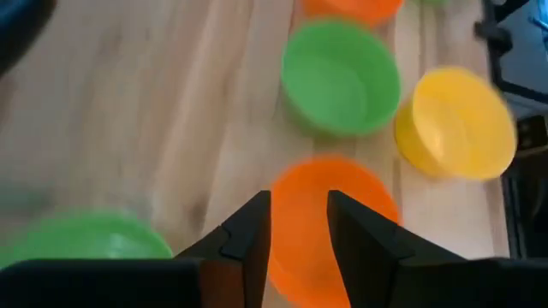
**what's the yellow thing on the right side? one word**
Bowl

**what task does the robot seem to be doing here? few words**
Picking up or sorting colored bowls

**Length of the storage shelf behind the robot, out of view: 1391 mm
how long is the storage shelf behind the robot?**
The storage shelf is 1391 mm long.

**How far off is the red-orange bowl at pixel (x=307, y=219) from the lone green bowl at pixel (x=86, y=239)? In inches, please. Just the number.**
7.0

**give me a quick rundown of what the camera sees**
Several plain green, orange and yellow bowls sit on a light wooden surface. Two dark gripper fingers come in from the bottom, over an orange bowl. The picture is a bit blurry, with some dark items along the right edge.

